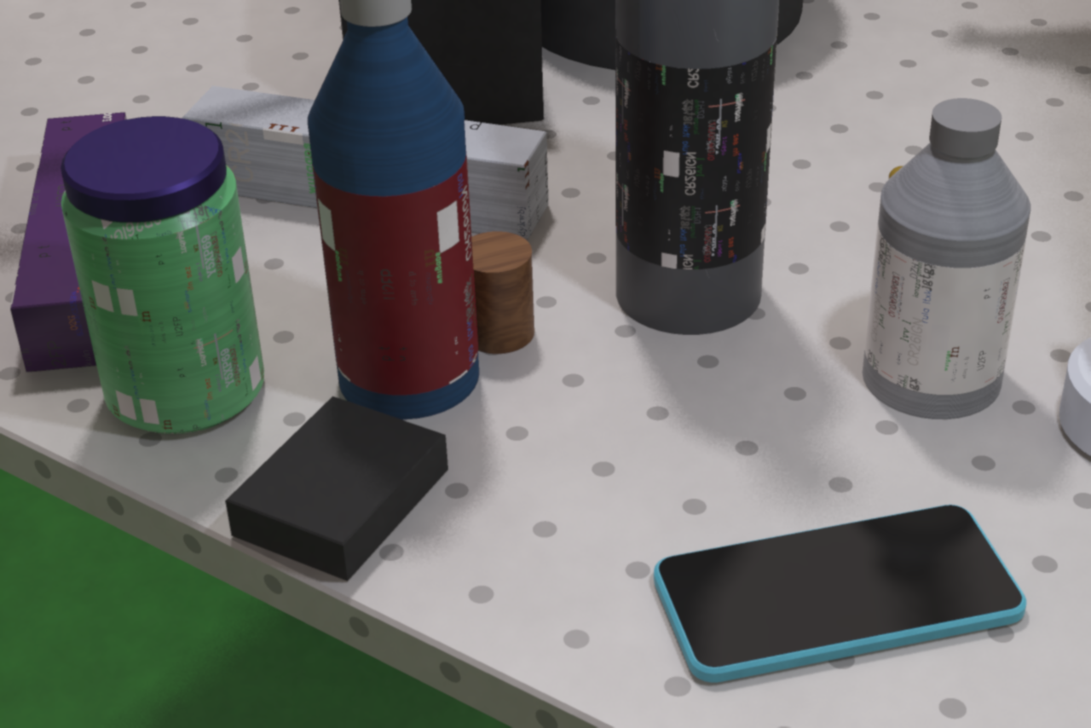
The distance from the camera to the box at (x=337, y=487) is 77.7 cm.
The width across the cylinder at (x=503, y=291) works out to 2.9 cm.
To fit around the box at (x=337, y=487), the fingers should spread 8.5 cm.
The real-world width of the jar at (x=163, y=273) is close to 7.6 cm.
The estimated length of the cylinder at (x=503, y=291) is 6.0 cm.
Relative to the camera, the jar at (x=163, y=273) sits at a depth of 78.3 cm.
A ruler laid along the jar at (x=163, y=273) would read about 14.7 cm.
